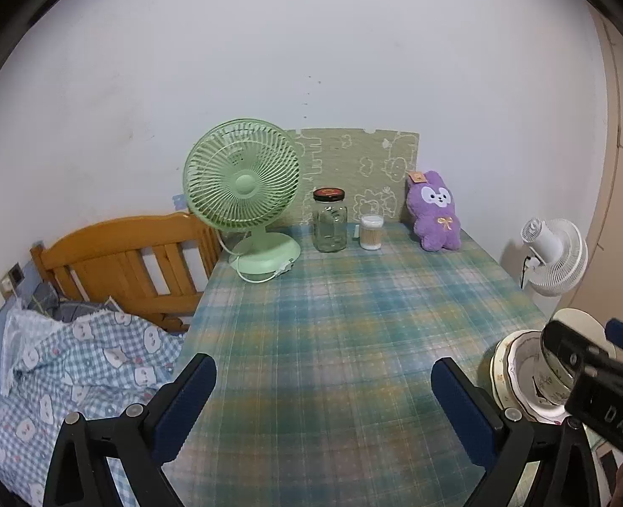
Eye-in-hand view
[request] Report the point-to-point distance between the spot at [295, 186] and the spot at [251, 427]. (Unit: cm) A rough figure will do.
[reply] 41
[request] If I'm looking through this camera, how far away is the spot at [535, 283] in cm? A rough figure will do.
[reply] 63
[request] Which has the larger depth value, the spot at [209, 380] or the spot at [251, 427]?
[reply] spot at [251, 427]
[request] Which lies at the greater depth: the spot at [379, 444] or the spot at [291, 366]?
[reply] spot at [291, 366]
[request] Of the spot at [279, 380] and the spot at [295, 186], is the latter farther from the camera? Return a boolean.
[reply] True
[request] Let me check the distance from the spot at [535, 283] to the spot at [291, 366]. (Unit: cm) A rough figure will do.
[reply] 84
